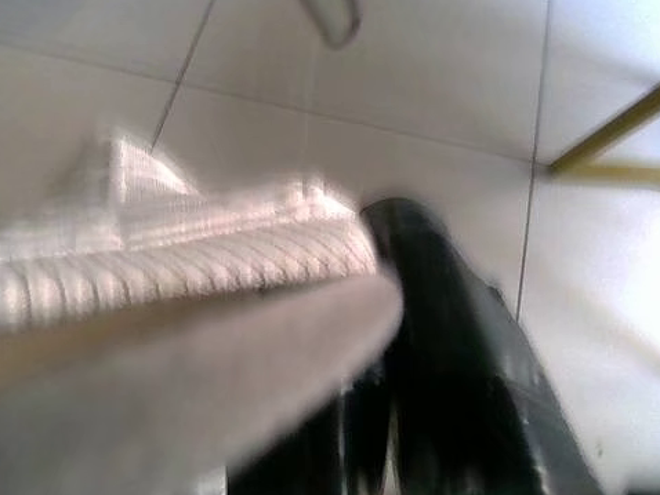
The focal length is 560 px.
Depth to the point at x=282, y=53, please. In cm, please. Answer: 87.6 centimeters
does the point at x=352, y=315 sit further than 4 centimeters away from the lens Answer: yes
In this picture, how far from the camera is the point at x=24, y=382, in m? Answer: 0.090 meters
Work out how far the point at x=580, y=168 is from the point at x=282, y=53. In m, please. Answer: 0.484 meters
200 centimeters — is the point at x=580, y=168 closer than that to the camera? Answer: yes
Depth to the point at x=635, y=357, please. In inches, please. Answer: 29.9 inches
